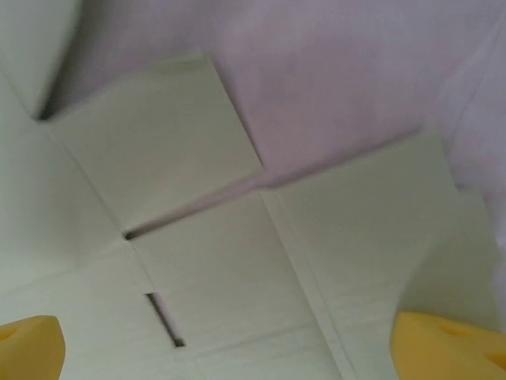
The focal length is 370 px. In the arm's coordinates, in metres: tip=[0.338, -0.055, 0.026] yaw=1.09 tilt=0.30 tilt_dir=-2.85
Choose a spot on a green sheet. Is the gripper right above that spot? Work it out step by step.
Green sheet: pixel (207, 278)
Going straight down, the gripper lands at: (235, 304)
Error right in the picture ≈ -0.009 m
Error up in the picture ≈ 0.008 m
Picture right, in the arm's axes = (cos(yaw), sin(yaw)) = (cos(1.09), sin(1.09)) = (0.462, 0.887)
Picture up, in the arm's axes = (-sin(yaw), cos(yaw)) = (-0.887, 0.462)
Move = error right * picture right + error up * picture up = -0.009 * (0.462, 0.887) + 0.008 * (-0.887, 0.462) = (-0.011, -0.004) m
New position = tip + move = (0.338, -0.055) + (-0.011, -0.004) = (0.327, -0.059) m
Distance to move = sqrt((-0.011)^2 + (-0.004)^2) = 0.012 m
Lined up (within 0.02 m)? 0.012 < 0.02, so yes
